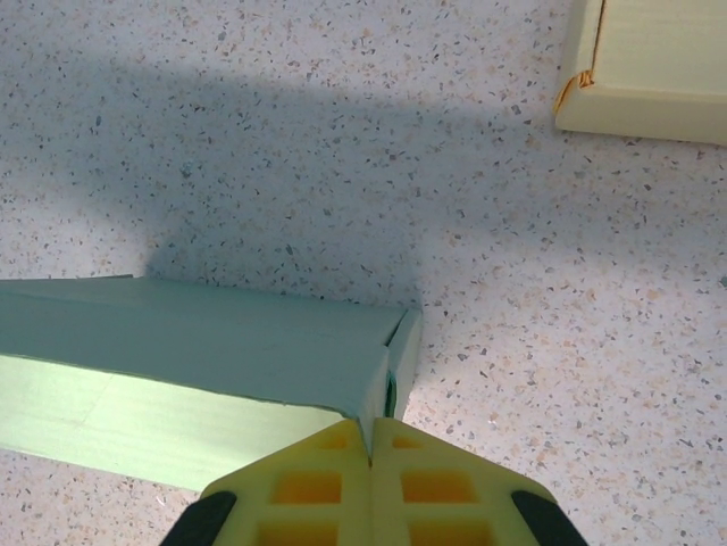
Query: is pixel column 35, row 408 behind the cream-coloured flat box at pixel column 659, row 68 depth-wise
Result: no
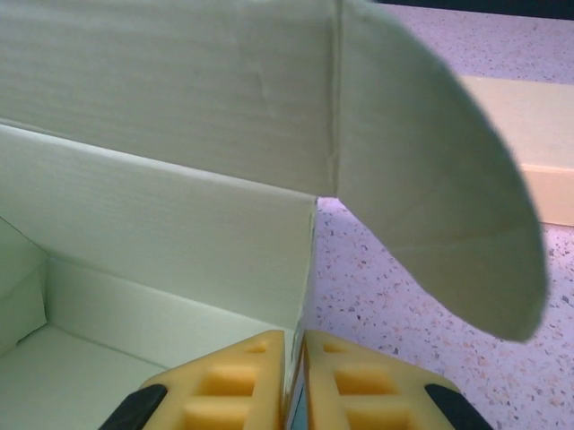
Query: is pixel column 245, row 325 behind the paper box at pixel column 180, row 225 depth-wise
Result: yes
